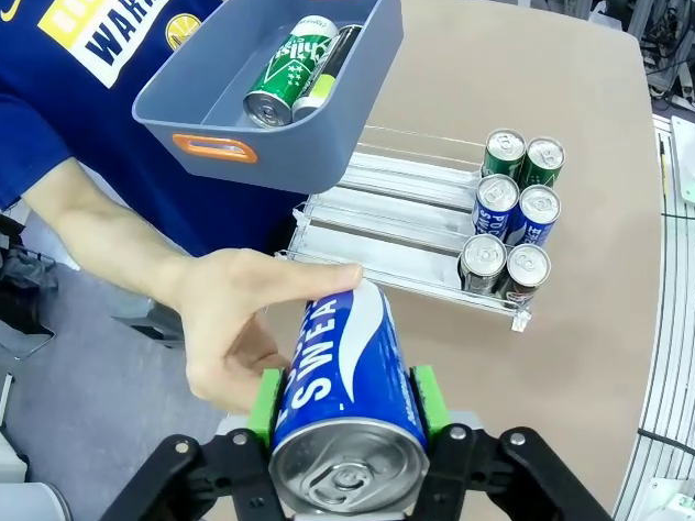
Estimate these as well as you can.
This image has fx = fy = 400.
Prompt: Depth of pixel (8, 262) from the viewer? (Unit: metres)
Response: 1.546 m

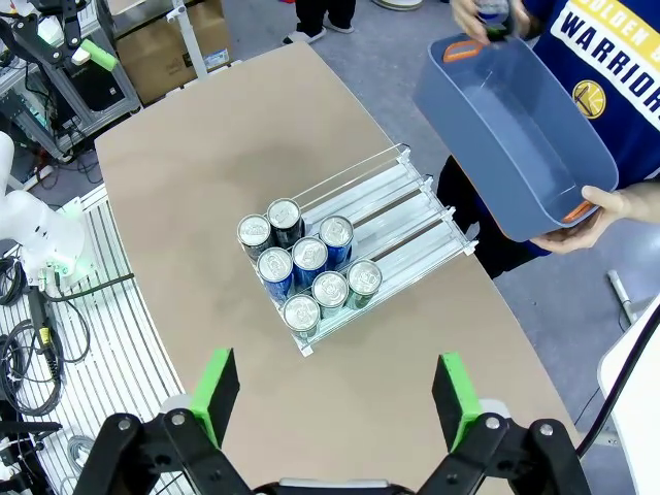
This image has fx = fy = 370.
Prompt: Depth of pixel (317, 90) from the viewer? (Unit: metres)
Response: 0.803 m

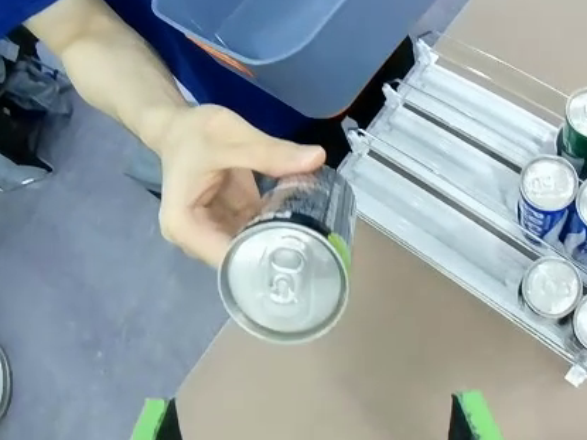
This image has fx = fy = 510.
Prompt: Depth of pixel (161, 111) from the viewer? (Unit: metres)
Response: 0.336 m

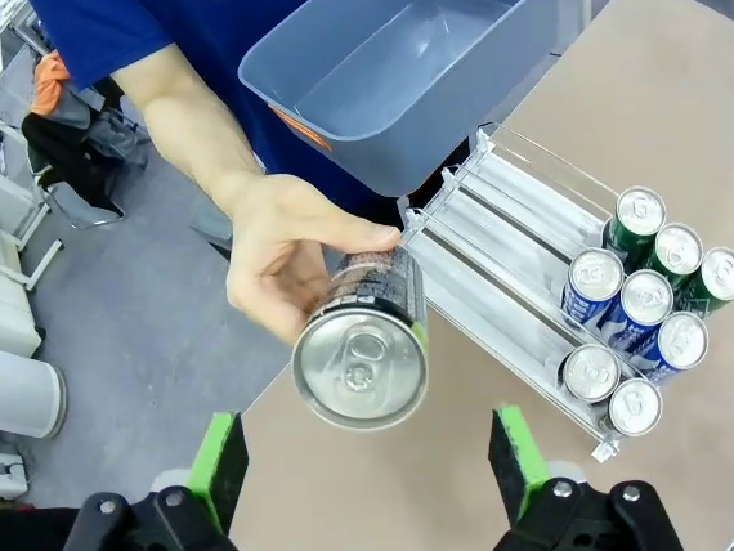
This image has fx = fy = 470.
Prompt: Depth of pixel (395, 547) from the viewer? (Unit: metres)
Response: 0.492 m

